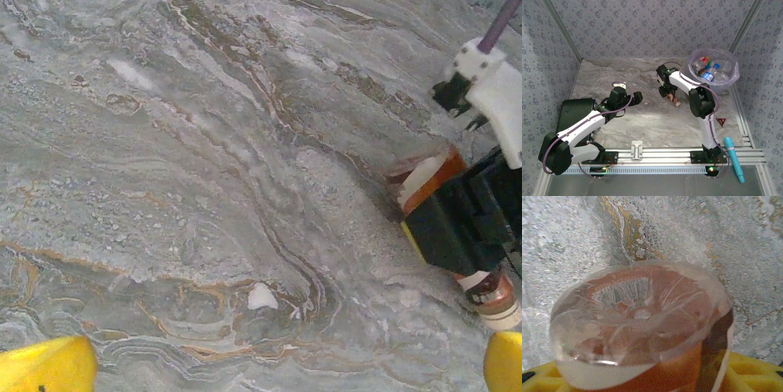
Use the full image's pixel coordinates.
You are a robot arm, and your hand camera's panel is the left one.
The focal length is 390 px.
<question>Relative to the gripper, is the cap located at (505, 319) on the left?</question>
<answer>no</answer>
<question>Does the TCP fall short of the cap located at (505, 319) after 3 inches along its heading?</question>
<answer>yes</answer>
